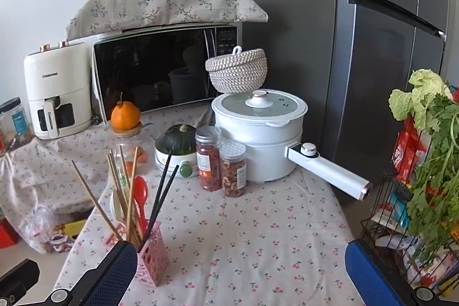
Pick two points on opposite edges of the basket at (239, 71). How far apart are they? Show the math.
Real size ≈ 15.6 cm
Edges: (208, 72), (267, 66)
Size in pixels = √((267 - 208)² + (72 - 66)²) = 59 px
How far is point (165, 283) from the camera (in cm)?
38.9
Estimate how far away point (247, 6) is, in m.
0.632
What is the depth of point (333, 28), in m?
0.591
